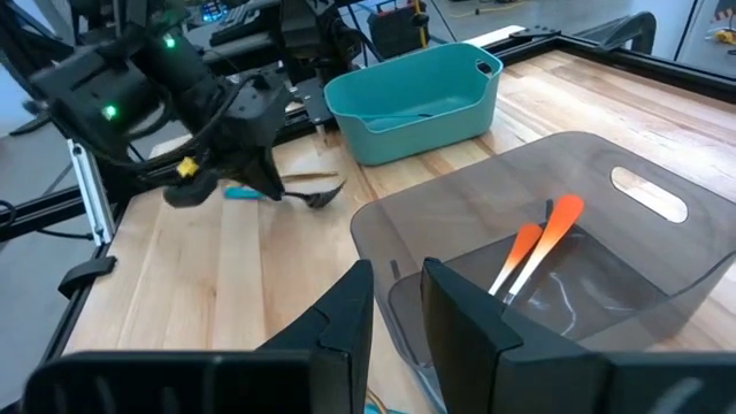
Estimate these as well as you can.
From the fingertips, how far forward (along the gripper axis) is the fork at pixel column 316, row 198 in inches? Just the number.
12.1
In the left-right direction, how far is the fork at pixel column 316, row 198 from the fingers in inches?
left by 2.6
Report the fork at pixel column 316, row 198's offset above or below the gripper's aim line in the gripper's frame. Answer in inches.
down by 3.3
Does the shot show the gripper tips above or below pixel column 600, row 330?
above
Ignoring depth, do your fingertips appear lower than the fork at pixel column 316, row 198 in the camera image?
yes
